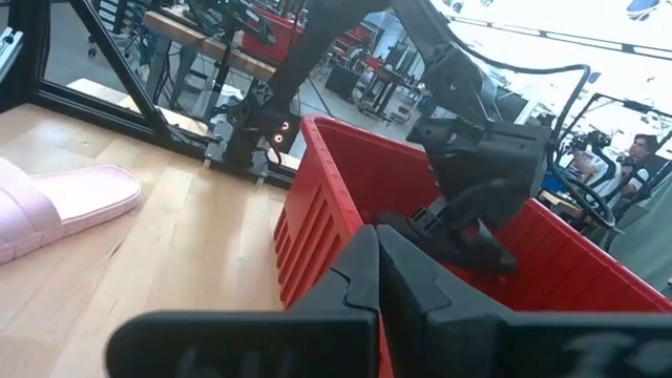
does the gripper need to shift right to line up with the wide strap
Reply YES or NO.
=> NO
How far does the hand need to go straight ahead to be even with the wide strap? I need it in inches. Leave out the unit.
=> 8.0
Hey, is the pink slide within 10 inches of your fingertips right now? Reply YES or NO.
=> NO
